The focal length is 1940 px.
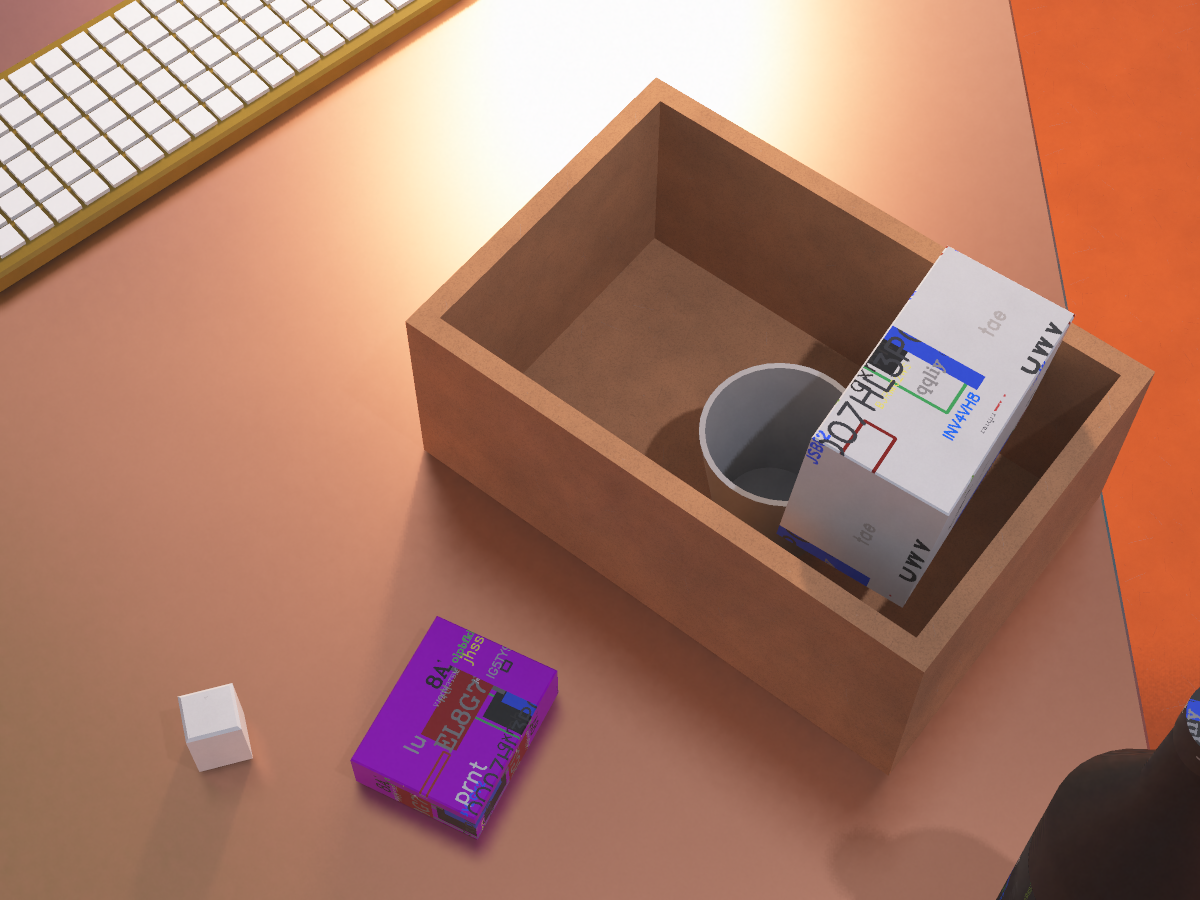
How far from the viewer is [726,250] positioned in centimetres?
107.2

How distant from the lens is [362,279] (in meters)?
1.100

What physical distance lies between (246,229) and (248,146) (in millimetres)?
62

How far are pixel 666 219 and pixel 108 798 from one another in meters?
0.433

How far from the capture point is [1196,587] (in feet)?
5.567

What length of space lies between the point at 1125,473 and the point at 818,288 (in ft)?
2.656

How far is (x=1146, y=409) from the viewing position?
70.56 inches

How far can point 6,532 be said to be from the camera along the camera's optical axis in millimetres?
1015

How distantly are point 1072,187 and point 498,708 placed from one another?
118.6 cm

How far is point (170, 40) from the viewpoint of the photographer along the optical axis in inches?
46.12

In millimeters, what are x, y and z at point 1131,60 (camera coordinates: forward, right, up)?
(2015, 553, 405)

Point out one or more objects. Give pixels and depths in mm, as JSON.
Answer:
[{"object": "block", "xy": [215, 727], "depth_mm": 916}]

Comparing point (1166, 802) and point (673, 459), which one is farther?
point (673, 459)

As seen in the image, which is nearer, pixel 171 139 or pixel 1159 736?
pixel 171 139

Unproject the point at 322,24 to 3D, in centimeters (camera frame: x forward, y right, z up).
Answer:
(117.9, -16.9, 25.9)

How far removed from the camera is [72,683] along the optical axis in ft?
3.184

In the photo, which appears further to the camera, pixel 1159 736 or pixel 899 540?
pixel 1159 736

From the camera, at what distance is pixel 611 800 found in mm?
939
